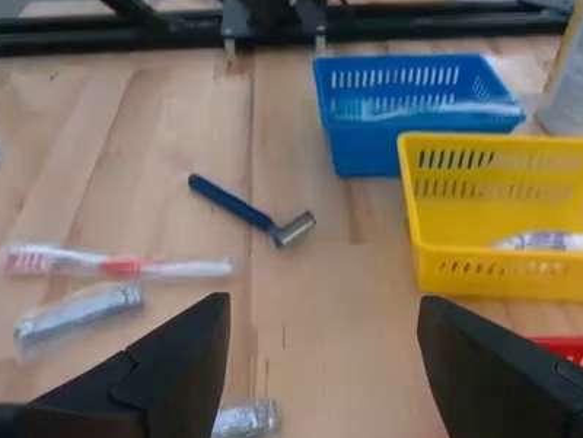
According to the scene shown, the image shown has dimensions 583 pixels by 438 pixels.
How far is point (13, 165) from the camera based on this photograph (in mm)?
415

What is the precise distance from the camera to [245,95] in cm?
49.5

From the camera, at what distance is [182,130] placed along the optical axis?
0.449 metres

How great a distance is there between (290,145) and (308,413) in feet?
0.811

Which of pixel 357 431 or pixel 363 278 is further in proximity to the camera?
pixel 363 278

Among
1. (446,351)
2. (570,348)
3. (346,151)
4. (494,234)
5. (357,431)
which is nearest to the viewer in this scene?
(446,351)

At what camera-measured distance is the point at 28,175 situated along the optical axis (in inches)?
15.90

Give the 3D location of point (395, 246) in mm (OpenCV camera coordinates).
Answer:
(74, 19, 338)

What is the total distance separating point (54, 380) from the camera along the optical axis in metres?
0.267

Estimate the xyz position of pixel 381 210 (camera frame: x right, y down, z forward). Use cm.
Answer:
(6.9, -0.6, 36.5)

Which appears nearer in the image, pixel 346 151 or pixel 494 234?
pixel 494 234

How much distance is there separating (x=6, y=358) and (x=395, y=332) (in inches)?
9.23

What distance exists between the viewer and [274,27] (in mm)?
570

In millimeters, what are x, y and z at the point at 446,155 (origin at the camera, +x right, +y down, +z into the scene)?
(112, -46, 343)

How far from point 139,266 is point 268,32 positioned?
0.360m

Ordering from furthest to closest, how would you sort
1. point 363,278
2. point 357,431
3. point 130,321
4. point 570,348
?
1. point 363,278
2. point 130,321
3. point 357,431
4. point 570,348

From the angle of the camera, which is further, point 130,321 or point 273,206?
point 273,206

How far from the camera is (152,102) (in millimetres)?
488

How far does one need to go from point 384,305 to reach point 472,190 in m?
0.124

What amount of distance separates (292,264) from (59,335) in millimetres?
154

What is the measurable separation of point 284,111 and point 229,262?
0.200 metres

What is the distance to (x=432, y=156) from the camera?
0.344 m

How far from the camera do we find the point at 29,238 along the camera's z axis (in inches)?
13.73
